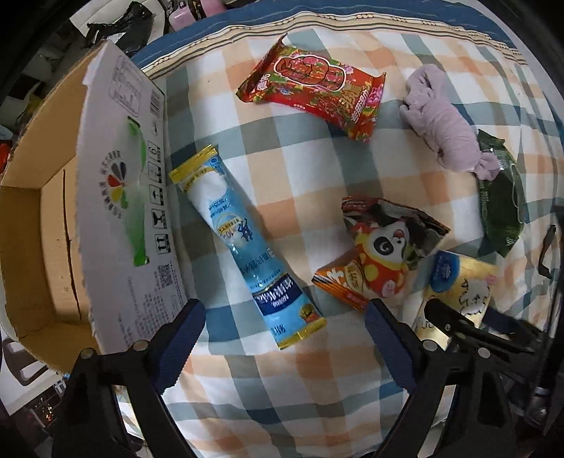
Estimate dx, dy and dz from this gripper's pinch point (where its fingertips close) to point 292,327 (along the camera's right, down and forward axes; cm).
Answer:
(0.7, 3.2, 2.7)

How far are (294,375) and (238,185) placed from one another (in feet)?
0.597

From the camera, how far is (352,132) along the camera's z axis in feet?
0.531

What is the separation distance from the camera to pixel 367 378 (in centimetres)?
17.5

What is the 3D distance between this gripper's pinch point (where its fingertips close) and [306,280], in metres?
0.047

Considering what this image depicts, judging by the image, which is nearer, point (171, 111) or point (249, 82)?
point (249, 82)

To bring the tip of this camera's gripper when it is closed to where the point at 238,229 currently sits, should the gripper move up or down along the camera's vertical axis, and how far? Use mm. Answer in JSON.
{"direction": "up", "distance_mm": 42}

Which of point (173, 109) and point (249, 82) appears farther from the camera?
point (173, 109)

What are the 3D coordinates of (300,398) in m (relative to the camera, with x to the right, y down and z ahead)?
(0.017, 0.164, 0.179)

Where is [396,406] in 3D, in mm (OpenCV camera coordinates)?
(137, 202, 176)

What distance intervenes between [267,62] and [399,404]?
0.394 meters

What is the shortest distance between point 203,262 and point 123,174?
0.320ft

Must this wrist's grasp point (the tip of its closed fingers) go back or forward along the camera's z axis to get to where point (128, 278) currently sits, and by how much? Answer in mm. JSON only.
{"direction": "back", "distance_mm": 32}

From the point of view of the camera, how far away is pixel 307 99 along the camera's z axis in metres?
0.158

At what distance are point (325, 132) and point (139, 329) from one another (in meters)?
0.200

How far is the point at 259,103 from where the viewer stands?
0.168 meters

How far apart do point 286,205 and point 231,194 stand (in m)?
0.045

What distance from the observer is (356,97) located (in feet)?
0.505

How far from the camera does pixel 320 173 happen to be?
17.1 cm

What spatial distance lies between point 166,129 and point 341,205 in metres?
0.182

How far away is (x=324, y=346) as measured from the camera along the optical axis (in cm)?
17.5

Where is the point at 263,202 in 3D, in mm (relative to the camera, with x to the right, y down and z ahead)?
(-16, -30, 174)

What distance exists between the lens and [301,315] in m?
0.159

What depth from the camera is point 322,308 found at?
174 millimetres
